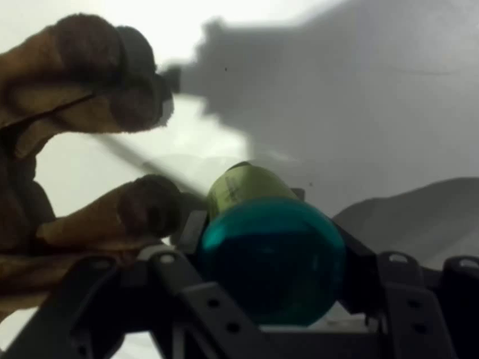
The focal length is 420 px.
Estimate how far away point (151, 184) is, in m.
0.193
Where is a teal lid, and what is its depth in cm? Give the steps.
Location: (271, 253)
Opposite edges: (226, 211), (331, 306)
Apparent size = sqrt((331 - 226)**2 + (306 - 211)**2) = 142 px
Real size ~ 4.7 cm
Depth = focal length * real size / apparent size = 420 * 4.7 / 142 = 13.9 cm
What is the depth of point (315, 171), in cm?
19.7
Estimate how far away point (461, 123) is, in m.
0.182
